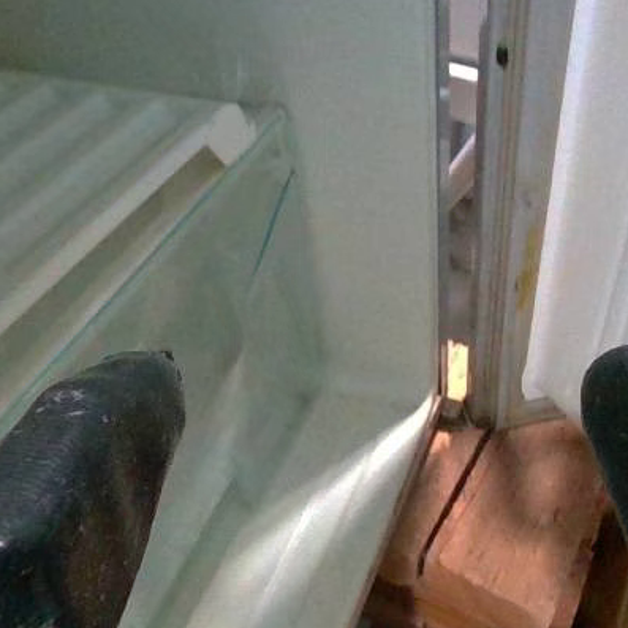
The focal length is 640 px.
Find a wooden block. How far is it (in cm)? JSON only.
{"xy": [453, 450], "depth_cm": 52.9}
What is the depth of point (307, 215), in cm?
39.5
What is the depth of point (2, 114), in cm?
31.1
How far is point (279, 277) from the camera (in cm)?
40.0
